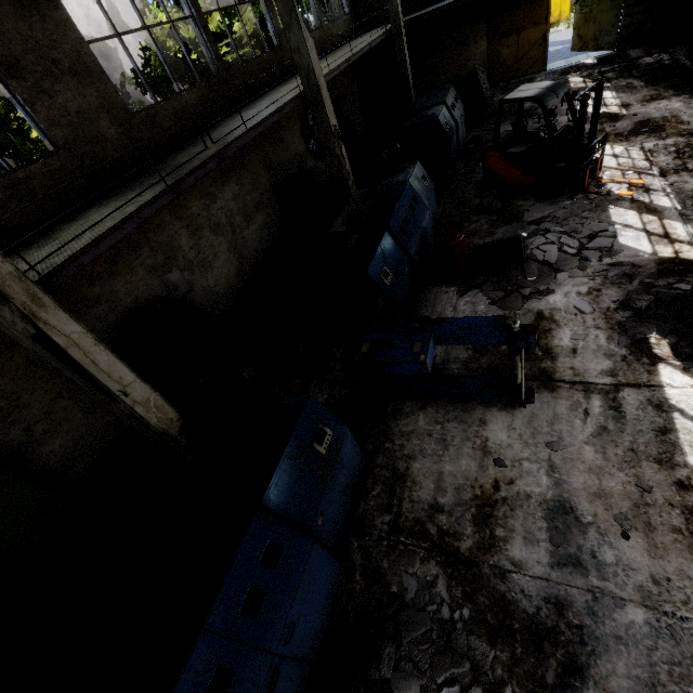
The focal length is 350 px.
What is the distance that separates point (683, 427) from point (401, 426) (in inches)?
150

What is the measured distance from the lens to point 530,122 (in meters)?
13.5

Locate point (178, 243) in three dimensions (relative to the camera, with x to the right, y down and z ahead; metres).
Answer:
(-4.28, -2.63, 8.81)

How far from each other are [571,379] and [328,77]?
1110cm

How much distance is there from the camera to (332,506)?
4629 millimetres

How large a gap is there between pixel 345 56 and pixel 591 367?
1291 cm

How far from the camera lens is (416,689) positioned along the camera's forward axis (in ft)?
11.1

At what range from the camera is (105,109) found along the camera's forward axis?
7.20 metres

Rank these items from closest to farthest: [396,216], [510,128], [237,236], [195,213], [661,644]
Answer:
1. [661,644]
2. [396,216]
3. [195,213]
4. [237,236]
5. [510,128]

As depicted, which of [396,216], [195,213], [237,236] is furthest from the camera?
[237,236]

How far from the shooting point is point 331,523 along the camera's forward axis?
461cm

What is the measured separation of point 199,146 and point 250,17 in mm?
15159

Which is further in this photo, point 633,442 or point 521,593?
point 633,442

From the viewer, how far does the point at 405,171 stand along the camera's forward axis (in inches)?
361

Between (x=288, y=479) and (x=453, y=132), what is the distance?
43.8 feet

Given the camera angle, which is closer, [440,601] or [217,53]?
[440,601]

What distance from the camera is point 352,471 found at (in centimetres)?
518

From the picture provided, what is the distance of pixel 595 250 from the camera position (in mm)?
7449

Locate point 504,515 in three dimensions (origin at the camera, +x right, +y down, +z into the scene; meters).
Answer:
(2.06, 2.22, 4.54)

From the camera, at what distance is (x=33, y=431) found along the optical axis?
6.22m

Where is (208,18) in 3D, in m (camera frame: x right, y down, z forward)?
(-6.70, -15.91, 16.83)

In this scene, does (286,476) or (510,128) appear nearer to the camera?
(286,476)

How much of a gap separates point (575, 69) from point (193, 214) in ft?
62.1
